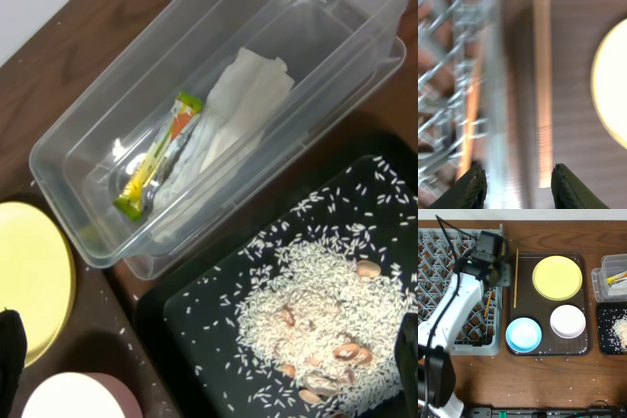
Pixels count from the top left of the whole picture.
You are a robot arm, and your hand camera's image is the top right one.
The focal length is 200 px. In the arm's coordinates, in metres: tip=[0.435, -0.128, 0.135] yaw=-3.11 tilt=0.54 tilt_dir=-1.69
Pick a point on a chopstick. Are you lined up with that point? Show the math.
Chopstick: at (541, 86)
Where the gripper would land: (504, 142)
Gap right in the picture: about 0.044 m
Gap up in the picture: about 0.068 m
Picture right, in the arm's axes = (cos(yaw), sin(yaw)) = (cos(-3.11), sin(-3.11)) = (-1.000, -0.032)
Picture up, in the arm's axes = (-sin(yaw), cos(yaw)) = (0.032, -1.000)
Move = gap right * picture right + gap up * picture up = 0.044 * (-1.000, -0.032) + 0.068 * (0.032, -1.000) = (-0.042, -0.069) m
Goal = tip + move = (0.435, -0.128) + (-0.042, -0.069) = (0.393, -0.197) m
Length of the move = sqrt((-0.042)^2 + (-0.069)^2) = 0.081 m
Lined up (within 0.02 m)? 0.081 >= 0.02, so no
